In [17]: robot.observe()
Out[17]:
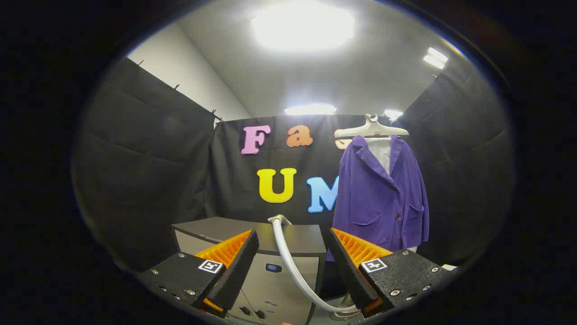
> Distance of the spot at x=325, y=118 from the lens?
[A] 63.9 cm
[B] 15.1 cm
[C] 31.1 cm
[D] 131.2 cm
[D] 131.2 cm
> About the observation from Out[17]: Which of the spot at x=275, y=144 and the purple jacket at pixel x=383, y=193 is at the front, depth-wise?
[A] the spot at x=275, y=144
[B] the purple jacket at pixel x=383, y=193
[B] the purple jacket at pixel x=383, y=193
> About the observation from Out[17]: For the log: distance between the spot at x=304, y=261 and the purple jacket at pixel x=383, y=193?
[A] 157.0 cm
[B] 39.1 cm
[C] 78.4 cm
[B] 39.1 cm
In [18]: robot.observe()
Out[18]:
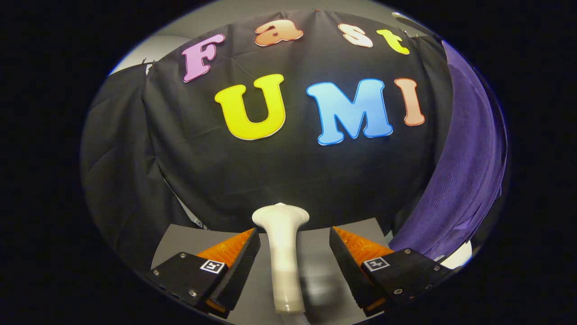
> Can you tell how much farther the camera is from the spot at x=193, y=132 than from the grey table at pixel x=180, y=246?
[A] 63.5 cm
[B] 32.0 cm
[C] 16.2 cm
[B] 32.0 cm
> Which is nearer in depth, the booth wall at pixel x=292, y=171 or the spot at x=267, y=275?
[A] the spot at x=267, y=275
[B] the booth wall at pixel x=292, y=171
[A] the spot at x=267, y=275
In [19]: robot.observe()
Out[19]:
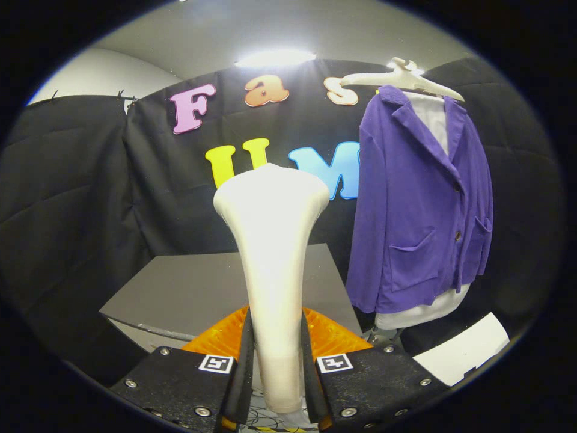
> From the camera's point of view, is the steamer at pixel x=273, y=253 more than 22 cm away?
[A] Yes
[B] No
[B] No
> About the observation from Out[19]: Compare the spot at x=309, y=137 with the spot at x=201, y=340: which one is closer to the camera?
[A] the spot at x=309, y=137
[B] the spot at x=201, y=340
[B] the spot at x=201, y=340
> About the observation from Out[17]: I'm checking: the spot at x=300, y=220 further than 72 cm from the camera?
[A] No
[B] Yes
[B] Yes
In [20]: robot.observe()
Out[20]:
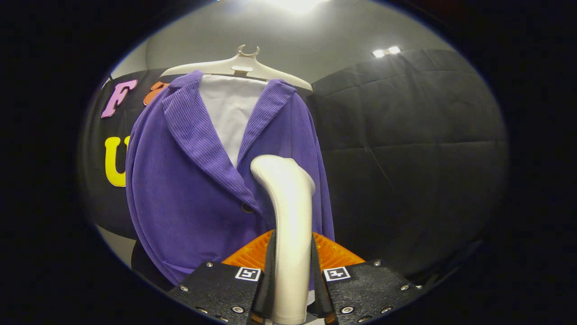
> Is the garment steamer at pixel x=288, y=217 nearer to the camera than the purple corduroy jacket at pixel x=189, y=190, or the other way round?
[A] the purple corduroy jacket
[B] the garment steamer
[B] the garment steamer
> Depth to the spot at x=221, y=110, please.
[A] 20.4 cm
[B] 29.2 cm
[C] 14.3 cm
[A] 20.4 cm
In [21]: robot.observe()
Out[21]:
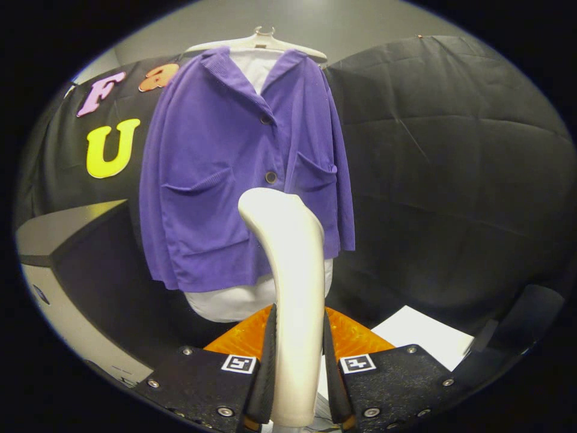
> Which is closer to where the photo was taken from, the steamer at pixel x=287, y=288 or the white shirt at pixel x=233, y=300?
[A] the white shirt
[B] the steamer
[B] the steamer
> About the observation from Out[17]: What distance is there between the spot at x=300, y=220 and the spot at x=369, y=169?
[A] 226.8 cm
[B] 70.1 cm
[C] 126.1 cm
[B] 70.1 cm
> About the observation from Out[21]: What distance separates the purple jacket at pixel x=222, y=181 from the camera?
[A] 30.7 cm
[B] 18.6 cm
[A] 30.7 cm
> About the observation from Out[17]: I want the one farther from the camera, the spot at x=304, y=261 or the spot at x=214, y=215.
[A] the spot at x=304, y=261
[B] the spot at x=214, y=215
[B] the spot at x=214, y=215
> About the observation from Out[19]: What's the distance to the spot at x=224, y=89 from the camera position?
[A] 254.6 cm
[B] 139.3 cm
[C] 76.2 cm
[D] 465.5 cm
[C] 76.2 cm
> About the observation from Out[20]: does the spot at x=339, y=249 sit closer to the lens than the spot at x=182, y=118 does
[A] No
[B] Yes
[B] Yes
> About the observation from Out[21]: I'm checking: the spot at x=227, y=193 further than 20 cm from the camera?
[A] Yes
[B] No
[A] Yes
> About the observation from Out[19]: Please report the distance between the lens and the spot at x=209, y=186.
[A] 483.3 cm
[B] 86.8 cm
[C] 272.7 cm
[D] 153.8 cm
[B] 86.8 cm
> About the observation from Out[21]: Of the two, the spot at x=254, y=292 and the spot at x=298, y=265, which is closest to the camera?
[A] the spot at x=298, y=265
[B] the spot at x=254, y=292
[A] the spot at x=298, y=265
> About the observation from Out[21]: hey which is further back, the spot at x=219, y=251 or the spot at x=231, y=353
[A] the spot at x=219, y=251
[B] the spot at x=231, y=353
[A] the spot at x=219, y=251
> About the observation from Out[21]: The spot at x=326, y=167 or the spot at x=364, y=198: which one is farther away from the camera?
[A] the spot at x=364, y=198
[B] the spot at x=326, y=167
[A] the spot at x=364, y=198
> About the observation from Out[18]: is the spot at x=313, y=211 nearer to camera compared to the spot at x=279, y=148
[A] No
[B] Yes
[A] No
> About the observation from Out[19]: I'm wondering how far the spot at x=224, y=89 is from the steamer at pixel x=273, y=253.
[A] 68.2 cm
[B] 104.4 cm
[B] 104.4 cm
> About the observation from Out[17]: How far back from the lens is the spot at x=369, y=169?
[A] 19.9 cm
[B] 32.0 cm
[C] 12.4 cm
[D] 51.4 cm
[D] 51.4 cm
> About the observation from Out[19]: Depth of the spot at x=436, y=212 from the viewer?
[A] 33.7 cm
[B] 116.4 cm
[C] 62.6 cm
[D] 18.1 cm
[A] 33.7 cm
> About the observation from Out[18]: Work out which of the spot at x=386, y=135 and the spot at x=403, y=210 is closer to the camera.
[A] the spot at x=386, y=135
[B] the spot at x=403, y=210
[A] the spot at x=386, y=135
